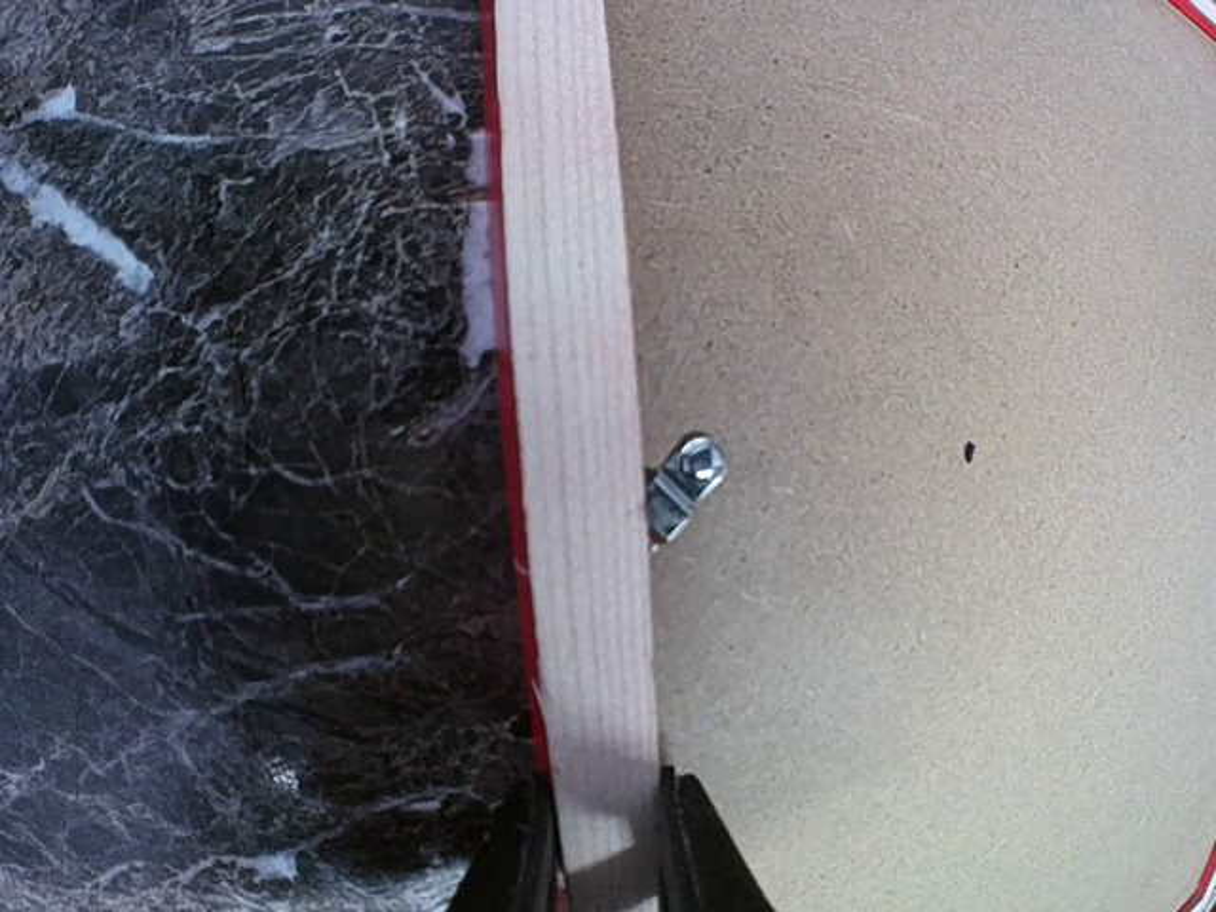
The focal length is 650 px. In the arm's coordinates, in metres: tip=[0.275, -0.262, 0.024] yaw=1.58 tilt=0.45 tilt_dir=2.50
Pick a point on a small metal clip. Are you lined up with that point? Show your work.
Small metal clip: at (690, 474)
Where the gripper would land: (606, 803)
Error right in the image: about 0.013 m
Error up in the image: about 0.052 m
Image right, in the arm's axes = (cos(yaw), sin(yaw)) = (cos(1.58), sin(1.58)) = (-0.009, 1.000)
Image up, in the arm's axes = (-sin(yaw), cos(yaw)) = (-1.000, -0.009)
Move = error right * image right + error up * image up = 0.013 * (-0.009, 1.000) + 0.052 * (-1.000, -0.009) = (-0.052, 0.013) m
Target = tip + move = (0.275, -0.262) + (-0.052, 0.013) = (0.223, -0.249) m
Length of the move = sqrt((-0.052)^2 + 0.013^2) = 0.054 m
Lined up (within 0.02 m)? 0.054 >= 0.02, so no
